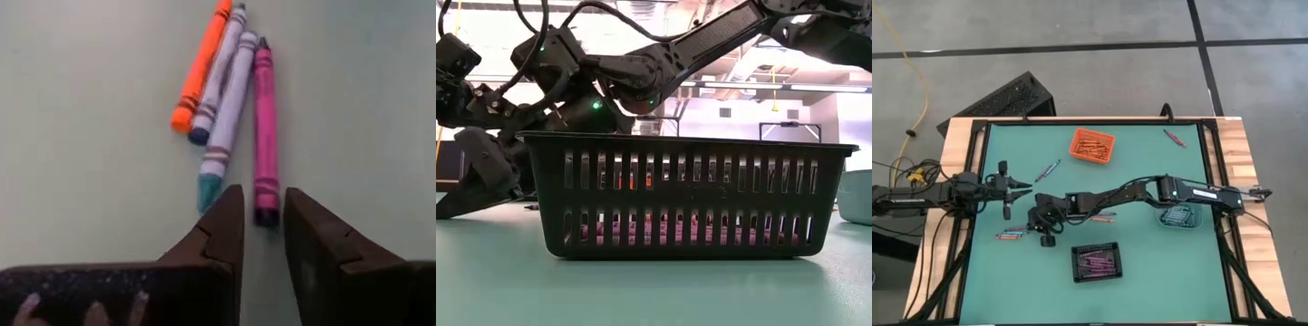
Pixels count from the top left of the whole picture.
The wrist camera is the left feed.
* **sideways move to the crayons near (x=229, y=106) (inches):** 0.5 left
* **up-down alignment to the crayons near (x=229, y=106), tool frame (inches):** 1.1 up
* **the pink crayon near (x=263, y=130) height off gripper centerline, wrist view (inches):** 0.9 up
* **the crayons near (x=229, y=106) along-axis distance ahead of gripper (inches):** 0.9
